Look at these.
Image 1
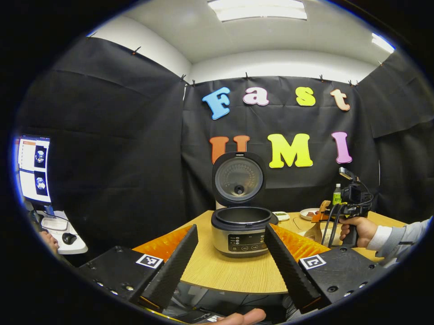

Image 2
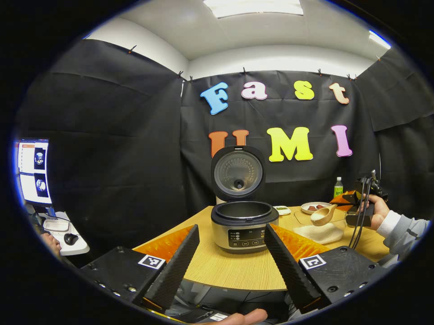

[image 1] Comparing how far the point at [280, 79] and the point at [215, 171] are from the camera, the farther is the point at [280, 79].
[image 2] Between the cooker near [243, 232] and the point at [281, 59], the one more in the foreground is the cooker near [243, 232].
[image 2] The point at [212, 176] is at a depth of 0.557 metres.
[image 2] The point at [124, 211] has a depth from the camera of 0.742 metres.
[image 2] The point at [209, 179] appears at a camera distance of 1.100 metres.
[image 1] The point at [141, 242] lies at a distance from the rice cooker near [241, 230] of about 0.854 metres.
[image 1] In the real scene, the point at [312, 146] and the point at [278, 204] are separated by 0.579 metres, point to point.
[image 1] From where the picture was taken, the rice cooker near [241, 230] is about 0.348 metres away.
